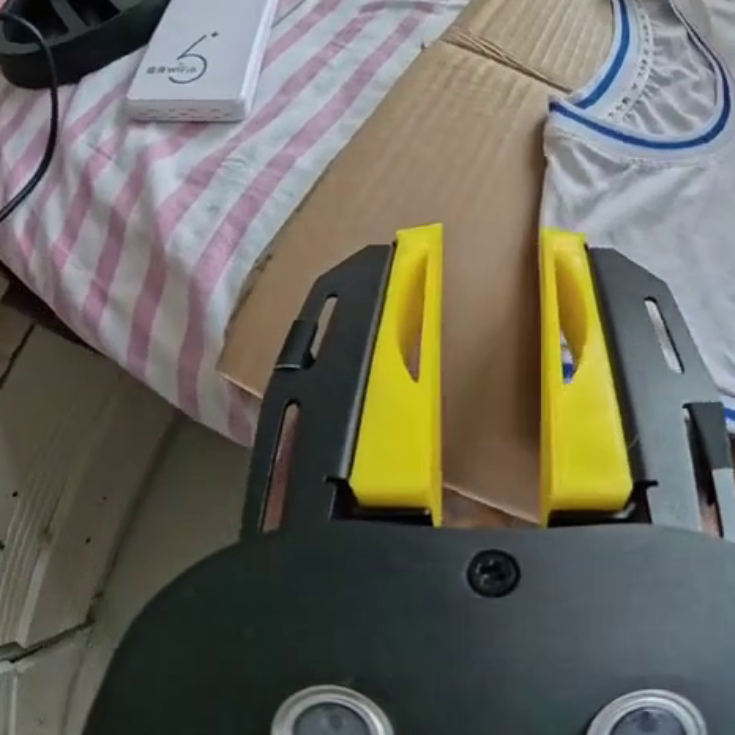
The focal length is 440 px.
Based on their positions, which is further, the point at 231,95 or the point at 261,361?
the point at 231,95

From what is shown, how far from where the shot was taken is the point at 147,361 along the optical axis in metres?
0.321

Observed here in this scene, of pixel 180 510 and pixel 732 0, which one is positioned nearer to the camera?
pixel 732 0

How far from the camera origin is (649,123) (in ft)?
0.910

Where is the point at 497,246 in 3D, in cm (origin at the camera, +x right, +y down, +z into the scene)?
(8.3, -7.6, 27.0)

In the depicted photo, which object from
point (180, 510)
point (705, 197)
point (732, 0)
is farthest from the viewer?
point (180, 510)

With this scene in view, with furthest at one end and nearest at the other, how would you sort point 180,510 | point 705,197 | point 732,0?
point 180,510 > point 732,0 > point 705,197

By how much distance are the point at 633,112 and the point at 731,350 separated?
8.50 inches

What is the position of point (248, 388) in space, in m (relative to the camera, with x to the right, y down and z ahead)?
(-0.070, 0.014, 0.265)

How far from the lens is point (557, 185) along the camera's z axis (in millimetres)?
263

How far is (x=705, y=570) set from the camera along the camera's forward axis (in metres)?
0.047

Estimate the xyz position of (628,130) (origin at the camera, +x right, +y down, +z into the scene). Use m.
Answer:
(0.204, -0.180, 0.271)

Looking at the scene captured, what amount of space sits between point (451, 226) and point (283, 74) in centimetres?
22.3

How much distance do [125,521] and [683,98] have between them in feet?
4.082

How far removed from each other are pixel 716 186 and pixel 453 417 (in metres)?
0.285

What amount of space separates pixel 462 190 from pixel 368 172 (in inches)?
2.66

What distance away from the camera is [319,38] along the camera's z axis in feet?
1.140

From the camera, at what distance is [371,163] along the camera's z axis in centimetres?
28.8

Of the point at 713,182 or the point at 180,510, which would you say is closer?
the point at 713,182

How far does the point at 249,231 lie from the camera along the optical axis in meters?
0.297

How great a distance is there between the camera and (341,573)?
0.059m

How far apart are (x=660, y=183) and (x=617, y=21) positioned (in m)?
0.231

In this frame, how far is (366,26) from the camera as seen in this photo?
1.138 feet
